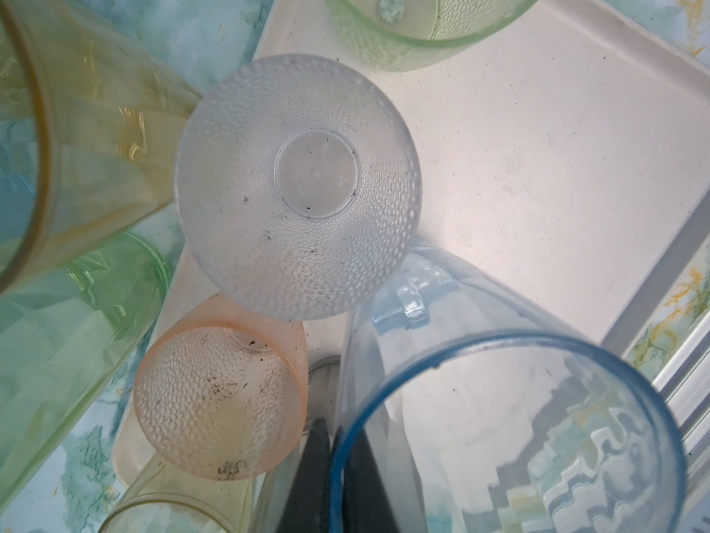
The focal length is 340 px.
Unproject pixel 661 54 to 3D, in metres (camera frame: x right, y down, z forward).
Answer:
(0.162, -0.106, 0.184)

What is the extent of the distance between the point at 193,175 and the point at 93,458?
0.862 feet

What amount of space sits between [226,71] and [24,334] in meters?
0.147

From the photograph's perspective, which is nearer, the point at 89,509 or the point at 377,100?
the point at 377,100

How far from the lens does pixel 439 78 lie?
18.3 centimetres

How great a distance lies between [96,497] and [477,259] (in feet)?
1.064

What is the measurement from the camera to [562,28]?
0.178 m

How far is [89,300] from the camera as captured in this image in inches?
5.55

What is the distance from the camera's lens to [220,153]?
0.321 feet

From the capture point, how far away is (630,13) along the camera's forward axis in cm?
18.1

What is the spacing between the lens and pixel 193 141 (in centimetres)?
9.7

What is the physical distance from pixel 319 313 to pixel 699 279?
256mm

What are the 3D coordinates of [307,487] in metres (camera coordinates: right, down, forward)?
(-0.010, 0.041, 0.071)

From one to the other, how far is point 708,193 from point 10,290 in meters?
0.316

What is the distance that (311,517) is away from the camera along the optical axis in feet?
0.213

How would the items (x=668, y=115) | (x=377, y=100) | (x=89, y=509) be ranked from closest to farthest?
(x=377, y=100) → (x=668, y=115) → (x=89, y=509)

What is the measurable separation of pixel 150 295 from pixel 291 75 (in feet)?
0.501

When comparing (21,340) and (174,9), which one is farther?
(174,9)

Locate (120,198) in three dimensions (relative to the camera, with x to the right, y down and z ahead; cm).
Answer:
(-6.6, -1.8, 9.1)

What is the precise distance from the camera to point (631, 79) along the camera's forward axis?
0.188 meters

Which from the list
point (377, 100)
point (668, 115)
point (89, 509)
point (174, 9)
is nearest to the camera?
point (377, 100)

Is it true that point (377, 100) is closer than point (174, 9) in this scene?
Yes

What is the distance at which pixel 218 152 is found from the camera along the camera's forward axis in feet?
0.321
